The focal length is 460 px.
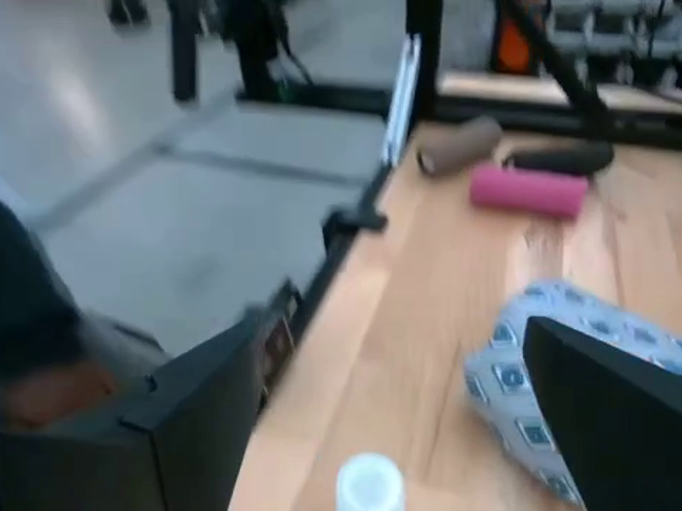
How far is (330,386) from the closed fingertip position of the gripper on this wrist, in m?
0.226

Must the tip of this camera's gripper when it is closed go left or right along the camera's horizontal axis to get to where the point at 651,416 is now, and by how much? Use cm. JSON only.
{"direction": "right", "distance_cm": 3.3}

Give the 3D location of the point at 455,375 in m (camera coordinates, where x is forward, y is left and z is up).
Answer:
(0.322, -0.081, -0.085)

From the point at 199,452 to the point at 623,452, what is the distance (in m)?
0.068

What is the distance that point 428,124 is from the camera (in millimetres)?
618

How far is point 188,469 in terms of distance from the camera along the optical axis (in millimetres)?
69

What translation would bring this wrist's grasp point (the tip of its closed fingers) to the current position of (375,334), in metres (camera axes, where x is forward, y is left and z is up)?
(0.248, -0.015, -0.042)

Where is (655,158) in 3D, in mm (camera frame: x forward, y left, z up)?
(534, -372, 115)

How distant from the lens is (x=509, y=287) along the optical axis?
389 millimetres

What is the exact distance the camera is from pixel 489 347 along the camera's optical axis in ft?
0.900

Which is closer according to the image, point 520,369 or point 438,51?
point 520,369

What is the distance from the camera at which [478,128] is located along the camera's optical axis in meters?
0.535

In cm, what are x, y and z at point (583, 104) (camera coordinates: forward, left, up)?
(52.2, -27.9, 17.4)

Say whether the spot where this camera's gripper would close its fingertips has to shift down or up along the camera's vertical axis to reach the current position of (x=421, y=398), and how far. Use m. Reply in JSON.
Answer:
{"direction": "down", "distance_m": 0.078}

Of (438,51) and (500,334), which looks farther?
(438,51)

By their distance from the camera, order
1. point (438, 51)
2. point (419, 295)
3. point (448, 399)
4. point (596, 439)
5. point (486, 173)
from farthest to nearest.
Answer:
point (438, 51), point (486, 173), point (419, 295), point (448, 399), point (596, 439)

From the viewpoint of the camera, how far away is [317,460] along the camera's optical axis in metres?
0.281

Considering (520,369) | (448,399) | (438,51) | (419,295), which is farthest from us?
(438,51)

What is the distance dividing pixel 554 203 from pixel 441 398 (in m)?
0.243

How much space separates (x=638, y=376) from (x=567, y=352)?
0.015m

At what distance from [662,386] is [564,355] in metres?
0.020

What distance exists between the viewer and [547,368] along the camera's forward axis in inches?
3.71

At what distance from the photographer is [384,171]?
549 millimetres

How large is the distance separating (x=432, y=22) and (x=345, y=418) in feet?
1.475

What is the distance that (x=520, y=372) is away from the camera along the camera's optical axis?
0.259m

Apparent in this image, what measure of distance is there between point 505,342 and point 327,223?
24.8 cm

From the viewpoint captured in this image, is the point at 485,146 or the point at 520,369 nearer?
the point at 520,369
